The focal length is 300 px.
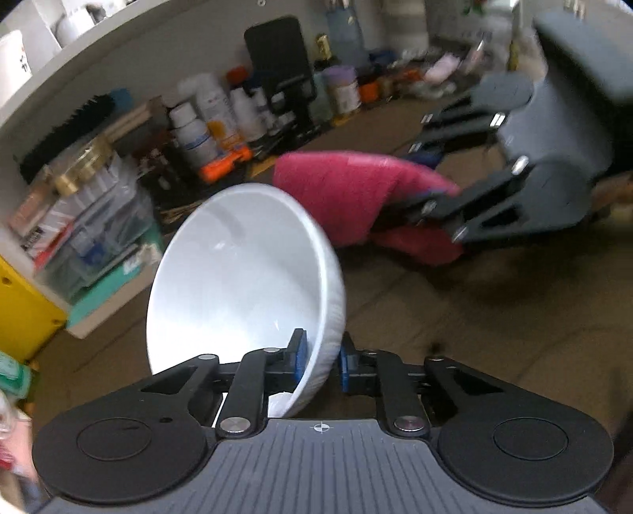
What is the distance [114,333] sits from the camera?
23.2 cm

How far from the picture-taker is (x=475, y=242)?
0.483 feet

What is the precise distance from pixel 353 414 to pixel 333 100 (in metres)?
0.378

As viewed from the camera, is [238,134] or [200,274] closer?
[200,274]

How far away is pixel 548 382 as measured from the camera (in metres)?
0.132

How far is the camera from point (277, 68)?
10.90 inches

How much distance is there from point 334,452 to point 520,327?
0.168m

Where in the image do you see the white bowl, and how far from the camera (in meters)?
[245,276], 0.168 meters

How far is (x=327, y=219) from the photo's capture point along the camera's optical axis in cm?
19.1

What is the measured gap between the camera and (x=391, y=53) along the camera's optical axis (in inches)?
16.30

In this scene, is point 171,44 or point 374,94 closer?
point 171,44

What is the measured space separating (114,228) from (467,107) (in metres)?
0.329

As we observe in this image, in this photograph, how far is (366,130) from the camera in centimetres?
34.1

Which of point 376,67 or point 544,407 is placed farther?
point 376,67

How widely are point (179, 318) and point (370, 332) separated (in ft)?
0.396

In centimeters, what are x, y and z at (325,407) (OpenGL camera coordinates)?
(0.2, -8.4, -16.2)

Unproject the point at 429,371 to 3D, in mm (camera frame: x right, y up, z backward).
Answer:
(35, -34, -89)

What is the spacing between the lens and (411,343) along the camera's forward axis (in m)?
0.174
